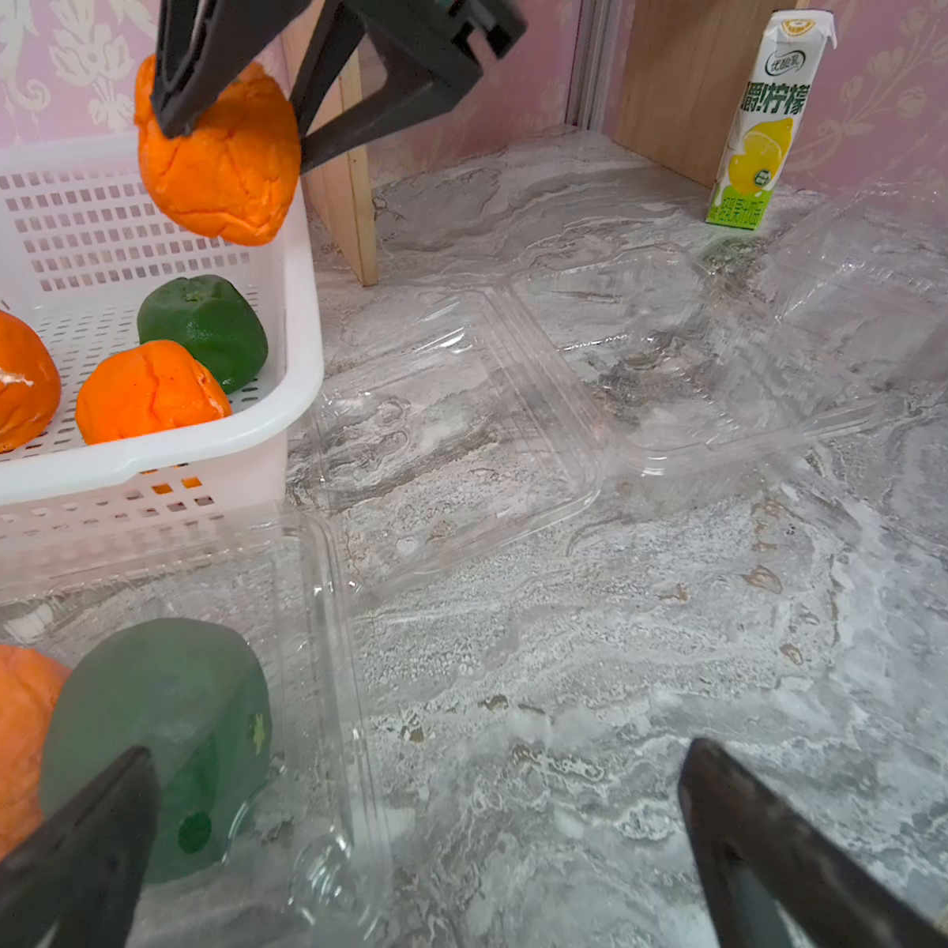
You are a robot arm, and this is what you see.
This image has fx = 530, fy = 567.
<question>Looking at this shot, are the fingertips on the left side of the empty containers near <586, 485>?
(1) No (2) Yes</question>
<answer>(2) Yes</answer>
<question>In image coordinates, must the occupied container near <337, 697> move up or down to reach the empty containers near <586, 485>?
(1) up (2) down</question>
<answer>(1) up</answer>
<question>Which direction, right or left, would a robot push the boxed green fruit near <169, 706> to get it to the empty containers near <586, 485>?
(1) left (2) right</question>
<answer>(2) right</answer>
<question>Can you tell if the occupied container near <337, 697> is to the right of your hand?
(1) Yes (2) No</question>
<answer>(2) No</answer>
<question>For moving the boxed green fruit near <169, 706> to the empty containers near <586, 485>, state the direction in the image: up or down.
(1) up (2) down</question>
<answer>(1) up</answer>
